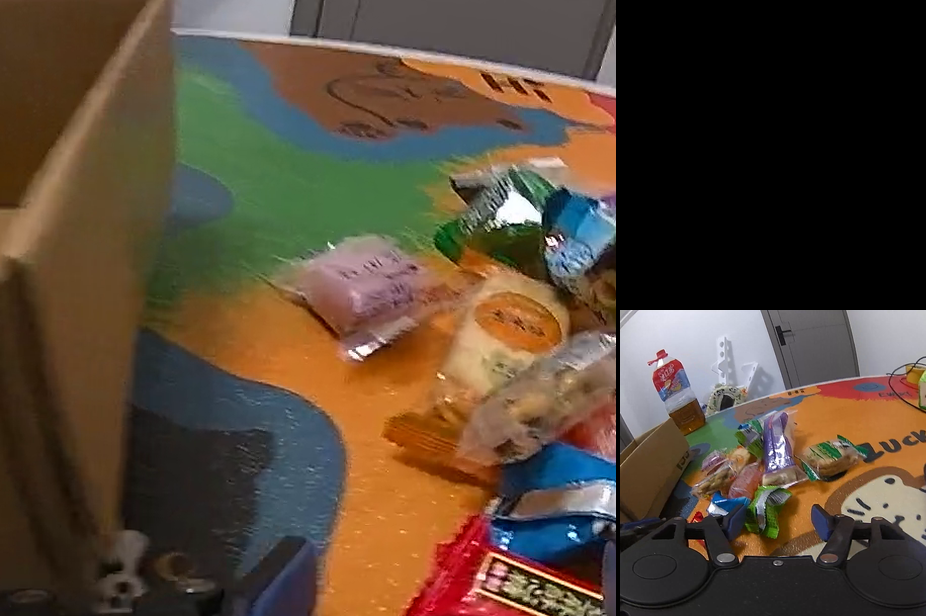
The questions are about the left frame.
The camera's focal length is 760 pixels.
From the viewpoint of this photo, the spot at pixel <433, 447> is 0.21 m away.
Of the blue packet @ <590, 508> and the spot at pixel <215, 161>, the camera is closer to the blue packet @ <590, 508>.
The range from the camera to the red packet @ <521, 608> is 0.16 m.
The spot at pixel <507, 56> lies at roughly 1.93 m from the camera.
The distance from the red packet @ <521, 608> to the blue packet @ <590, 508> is 0.03 m.
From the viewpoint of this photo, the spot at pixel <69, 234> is 0.13 m away.
